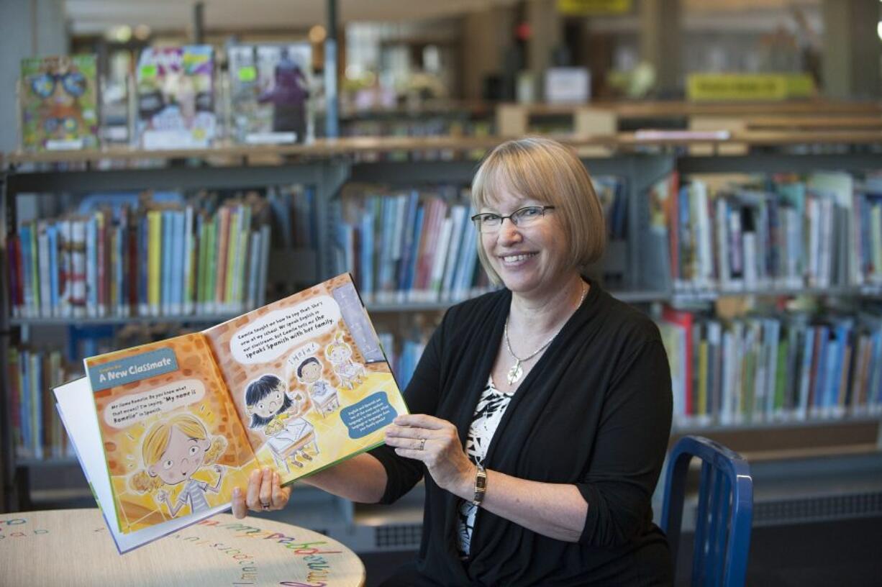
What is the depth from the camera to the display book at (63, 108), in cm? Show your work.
Edges: (58, 55), (58, 149)
True span across the line of sight ≈ 32.5 cm
Span in pixels = 149 - 55 = 94 px
Focal length ≈ 1050 px
Distance = focal length · true span / span in pixels = 1050 · 32.5 / 94 = 363.0 cm
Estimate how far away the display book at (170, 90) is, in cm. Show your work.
Edges: (175, 46), (175, 148)
True span across the line of sight ≈ 36.0 cm
Span in pixels = 148 - 46 = 102 px
Distance = focal length · true span / span in pixels = 1050 · 36.0 / 102 = 370.6 cm
